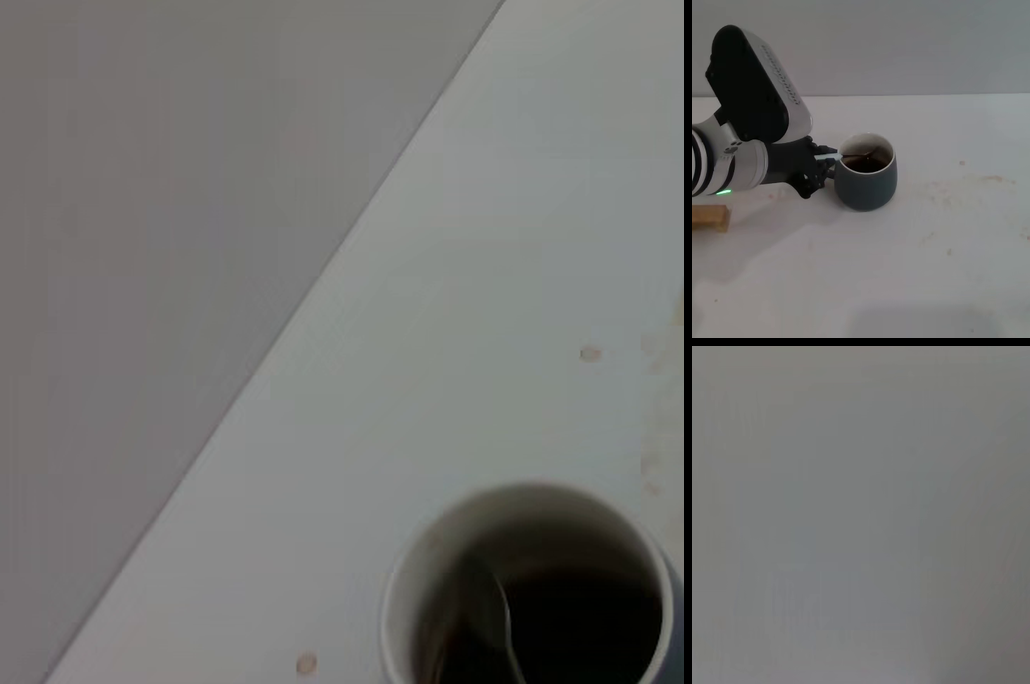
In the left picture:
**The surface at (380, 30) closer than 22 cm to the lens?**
No

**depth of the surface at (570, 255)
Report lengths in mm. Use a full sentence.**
Relative to the camera, the surface at (570, 255) sits at a depth of 461 mm.

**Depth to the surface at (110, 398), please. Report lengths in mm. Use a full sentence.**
Seen from the camera, the surface at (110, 398) lies at a depth of 416 mm.

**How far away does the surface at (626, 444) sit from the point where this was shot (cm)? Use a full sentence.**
The surface at (626, 444) appears at a camera distance of 37.7 cm.

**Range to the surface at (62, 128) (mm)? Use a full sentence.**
The surface at (62, 128) lies at roughly 373 mm from the camera.

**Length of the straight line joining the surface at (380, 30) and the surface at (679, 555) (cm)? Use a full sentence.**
Taking depth into account, the surface at (380, 30) and the surface at (679, 555) are 33.2 cm apart.

